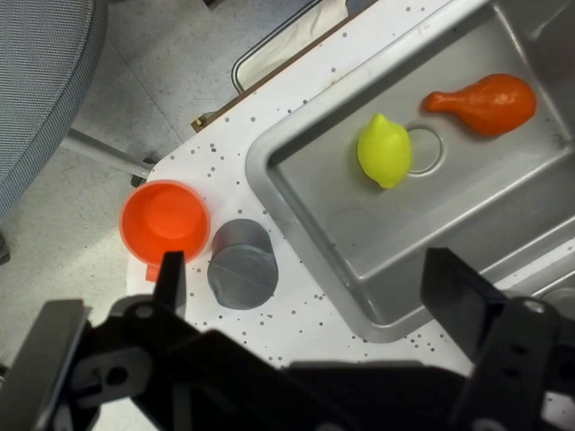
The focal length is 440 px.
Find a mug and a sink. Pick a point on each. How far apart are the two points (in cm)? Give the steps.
Mug: at (164, 221), depth ≈ 31.9 cm
Sink: at (310, 242), depth ≈ 31.6 cm
Offset in the image plane ≈ 10.7 cm
Depth offset = 31.9 − 31.6 = 0.3 cm
Total distance = √(offset in the image plane² + depth offset²) = √(10.7² + 0.3²) = 10.7 cm
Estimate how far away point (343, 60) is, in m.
0.289
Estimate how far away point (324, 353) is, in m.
0.339
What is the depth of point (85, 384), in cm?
10.9
